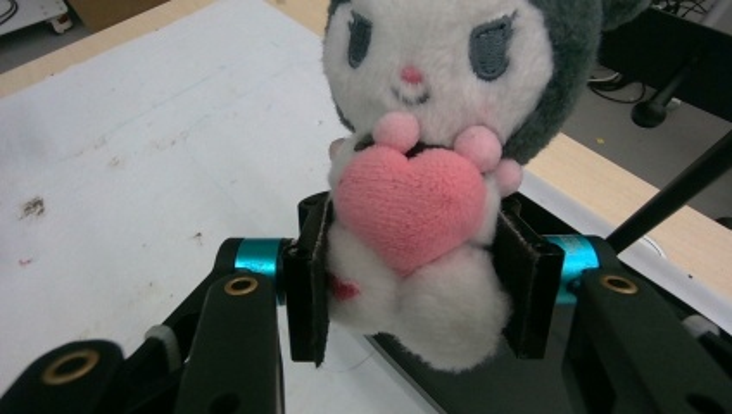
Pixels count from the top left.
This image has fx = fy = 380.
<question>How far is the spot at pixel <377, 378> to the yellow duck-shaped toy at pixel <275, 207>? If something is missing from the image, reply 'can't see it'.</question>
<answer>can't see it</answer>
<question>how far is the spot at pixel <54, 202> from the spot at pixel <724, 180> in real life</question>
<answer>Straight line: 157.3 cm.</answer>
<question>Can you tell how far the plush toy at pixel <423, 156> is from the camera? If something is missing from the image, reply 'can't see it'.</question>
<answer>It's 7.6 cm away.</answer>
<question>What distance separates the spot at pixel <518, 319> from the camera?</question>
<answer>7.8 cm or so.</answer>
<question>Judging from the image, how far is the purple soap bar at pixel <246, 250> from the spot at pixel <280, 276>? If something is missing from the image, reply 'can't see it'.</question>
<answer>can't see it</answer>
